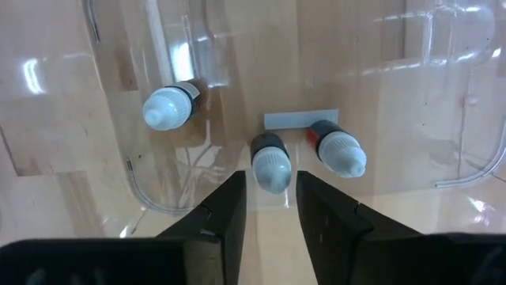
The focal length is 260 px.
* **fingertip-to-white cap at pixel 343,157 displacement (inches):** 1 to the right, 0 up, 0 forward
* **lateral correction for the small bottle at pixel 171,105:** left
